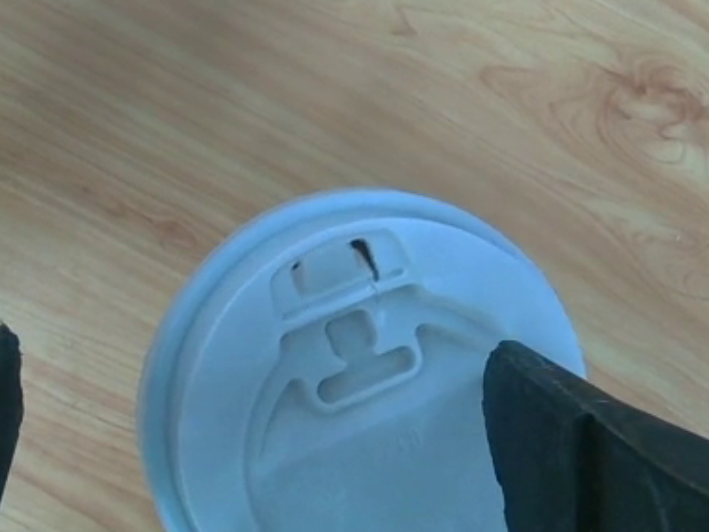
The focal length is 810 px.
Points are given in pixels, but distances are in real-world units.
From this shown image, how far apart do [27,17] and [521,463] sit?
7.74 inches

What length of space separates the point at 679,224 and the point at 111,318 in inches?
7.24

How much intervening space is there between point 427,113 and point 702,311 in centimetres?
11.1

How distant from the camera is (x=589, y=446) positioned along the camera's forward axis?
0.331 feet

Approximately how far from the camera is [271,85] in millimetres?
248

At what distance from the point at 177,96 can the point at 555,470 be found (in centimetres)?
17.5

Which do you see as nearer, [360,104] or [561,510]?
[561,510]

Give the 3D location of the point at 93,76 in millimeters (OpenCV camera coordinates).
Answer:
(-80, -58, 239)

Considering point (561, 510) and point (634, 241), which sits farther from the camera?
point (634, 241)

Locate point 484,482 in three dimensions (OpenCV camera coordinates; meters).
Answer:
(0.023, 0.039, 0.147)

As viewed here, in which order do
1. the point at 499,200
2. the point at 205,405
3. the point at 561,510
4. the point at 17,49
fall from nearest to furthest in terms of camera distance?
the point at 561,510, the point at 205,405, the point at 17,49, the point at 499,200

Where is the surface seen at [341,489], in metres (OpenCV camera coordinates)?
(-0.003, 0.038, 0.139)

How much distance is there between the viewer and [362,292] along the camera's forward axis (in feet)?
0.448

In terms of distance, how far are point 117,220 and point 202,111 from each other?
1.67 inches

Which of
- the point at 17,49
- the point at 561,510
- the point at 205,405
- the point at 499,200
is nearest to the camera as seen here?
the point at 561,510

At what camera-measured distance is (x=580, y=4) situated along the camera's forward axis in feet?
0.867

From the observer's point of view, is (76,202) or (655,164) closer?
(76,202)

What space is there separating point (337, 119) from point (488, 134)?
0.048m

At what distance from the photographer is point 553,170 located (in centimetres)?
26.4

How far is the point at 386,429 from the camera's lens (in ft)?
0.465

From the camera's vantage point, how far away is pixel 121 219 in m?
0.242

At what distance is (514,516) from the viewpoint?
13.2 centimetres

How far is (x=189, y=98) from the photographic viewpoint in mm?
244
